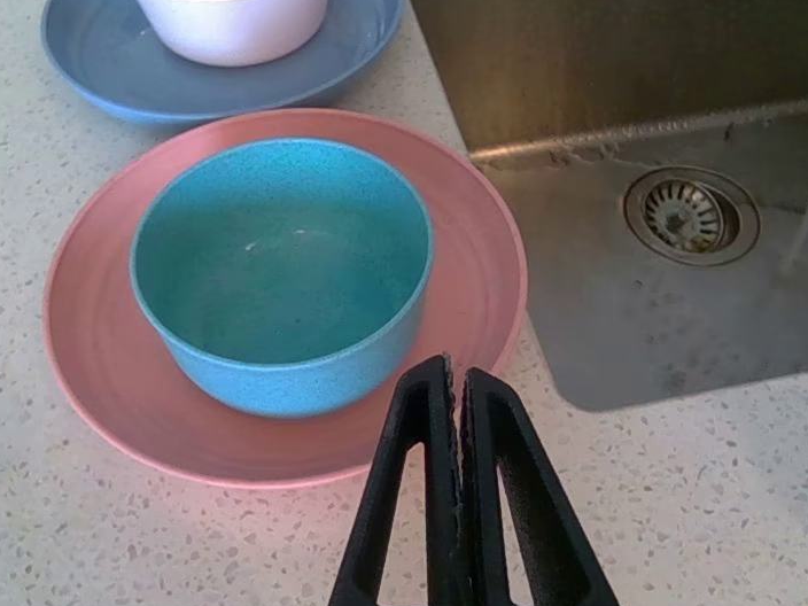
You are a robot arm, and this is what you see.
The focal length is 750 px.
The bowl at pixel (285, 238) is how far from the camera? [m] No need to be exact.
About 0.32 meters.
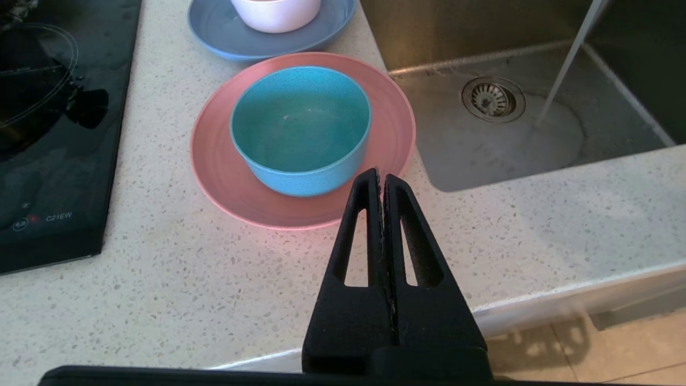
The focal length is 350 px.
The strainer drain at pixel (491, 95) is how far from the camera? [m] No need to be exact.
About 0.64 meters.
